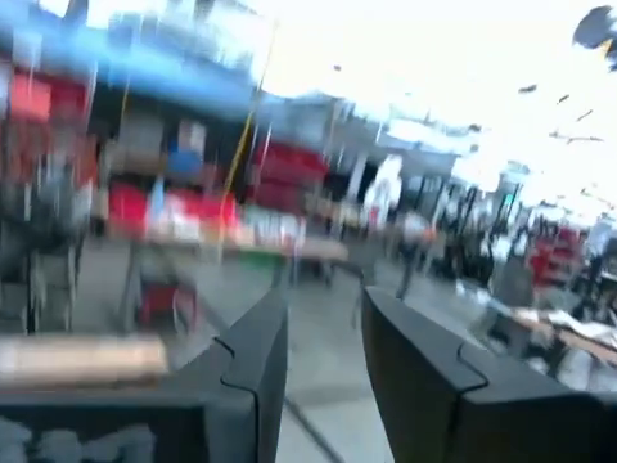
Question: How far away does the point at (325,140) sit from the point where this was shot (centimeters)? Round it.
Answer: 466 cm

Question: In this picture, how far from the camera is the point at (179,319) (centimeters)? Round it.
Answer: 282 cm

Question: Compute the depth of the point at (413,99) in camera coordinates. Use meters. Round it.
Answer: 4.63 m

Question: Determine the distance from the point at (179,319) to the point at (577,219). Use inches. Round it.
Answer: 159 in

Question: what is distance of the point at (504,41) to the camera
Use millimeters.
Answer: 3932 mm

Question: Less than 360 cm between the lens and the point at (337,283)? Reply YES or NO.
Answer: NO

